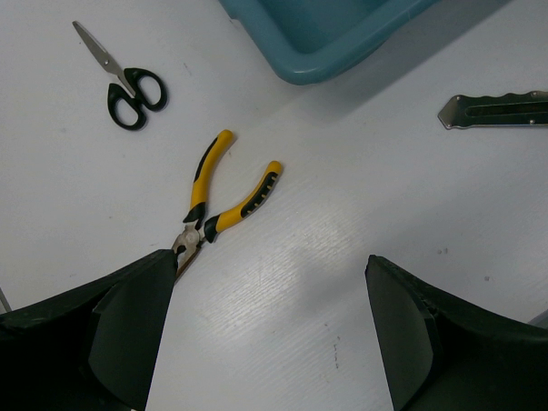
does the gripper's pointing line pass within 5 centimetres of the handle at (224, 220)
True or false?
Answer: False.
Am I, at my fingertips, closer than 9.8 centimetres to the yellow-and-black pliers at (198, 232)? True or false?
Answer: False.
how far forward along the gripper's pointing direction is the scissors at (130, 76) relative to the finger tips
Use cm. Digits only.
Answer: 26.4
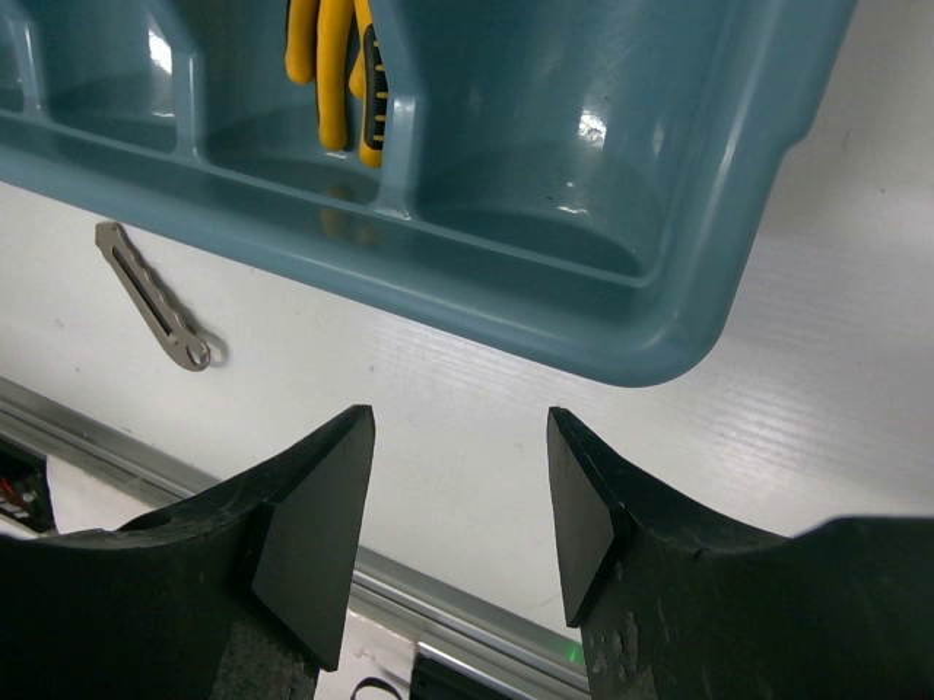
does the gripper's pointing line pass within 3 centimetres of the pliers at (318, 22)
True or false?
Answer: False.
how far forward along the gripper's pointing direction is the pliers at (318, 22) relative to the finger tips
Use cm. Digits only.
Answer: 20.5
